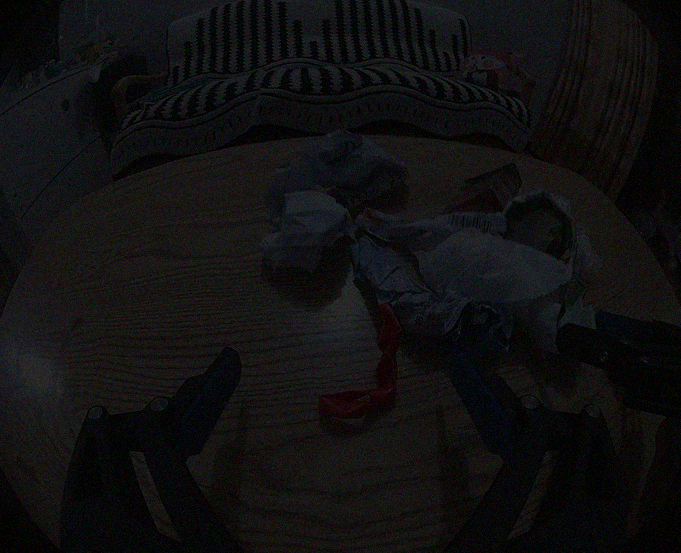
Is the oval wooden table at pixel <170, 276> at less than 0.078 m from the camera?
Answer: no
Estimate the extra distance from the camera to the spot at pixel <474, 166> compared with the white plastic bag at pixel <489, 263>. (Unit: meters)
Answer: 0.169 m
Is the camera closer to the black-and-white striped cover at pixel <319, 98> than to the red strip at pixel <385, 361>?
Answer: no
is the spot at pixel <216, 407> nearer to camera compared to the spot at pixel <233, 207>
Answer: yes
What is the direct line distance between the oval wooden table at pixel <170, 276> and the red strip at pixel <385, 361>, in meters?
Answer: 0.169 m
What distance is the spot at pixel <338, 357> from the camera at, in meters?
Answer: 0.141 m
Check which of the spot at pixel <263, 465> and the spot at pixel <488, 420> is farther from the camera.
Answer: the spot at pixel <263, 465>
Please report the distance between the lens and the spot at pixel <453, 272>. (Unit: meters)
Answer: 0.144 m
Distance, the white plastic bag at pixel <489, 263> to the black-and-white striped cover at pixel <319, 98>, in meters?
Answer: 0.747 m
